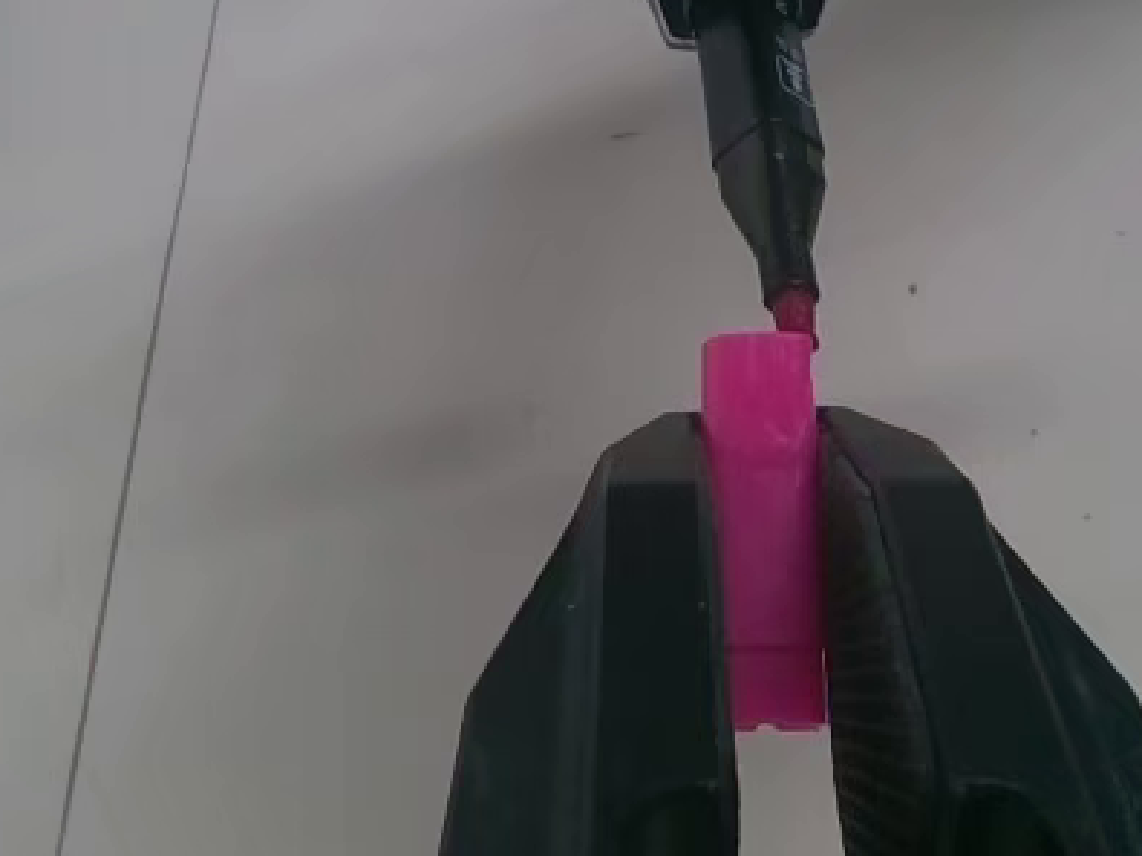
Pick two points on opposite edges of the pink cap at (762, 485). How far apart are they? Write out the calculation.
True size ≈ 3.1 cm
Opposite edges: (755, 332), (773, 724)
Size in the image = √((773 − 755)² + (724 − 332)²) = 392 px
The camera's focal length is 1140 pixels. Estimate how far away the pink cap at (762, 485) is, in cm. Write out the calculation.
Depth = focal length × true size ÷ size in the image = 1140 × 3.1 ÷ 392 = 9.0 cm
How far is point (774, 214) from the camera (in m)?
0.10
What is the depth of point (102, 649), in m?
0.23
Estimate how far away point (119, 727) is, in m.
0.22
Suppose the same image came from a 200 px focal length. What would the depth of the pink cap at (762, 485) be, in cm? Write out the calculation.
Depth = focal length × true size ÷ size in the image = 200 × 3.1 ÷ 392 = 1.6 cm
